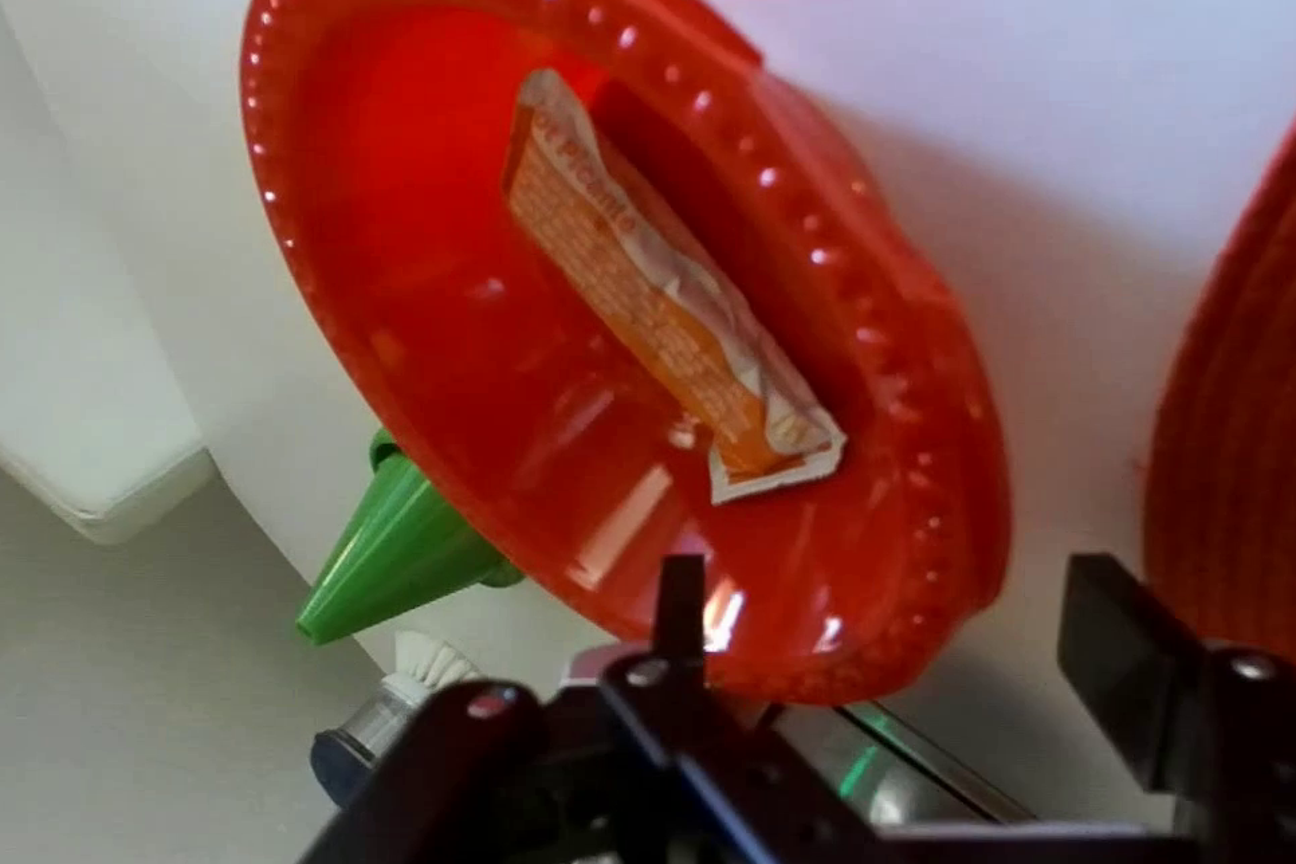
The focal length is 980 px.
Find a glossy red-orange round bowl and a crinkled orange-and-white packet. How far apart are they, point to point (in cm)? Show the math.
Glossy red-orange round bowl: at (550, 440), depth ≈ 22.3 cm
Crinkled orange-and-white packet: at (592, 212), depth ≈ 18.2 cm
Offset across the image ≈ 4.3 cm
Depth offset = 22.3 − 18.2 = 4.1 cm
Distance = √(offset across the image² + depth offset²) = √(4.3² + 4.1²) = 5.9 cm
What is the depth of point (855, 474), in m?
0.194
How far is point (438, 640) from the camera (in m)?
0.492
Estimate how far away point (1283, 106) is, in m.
0.115
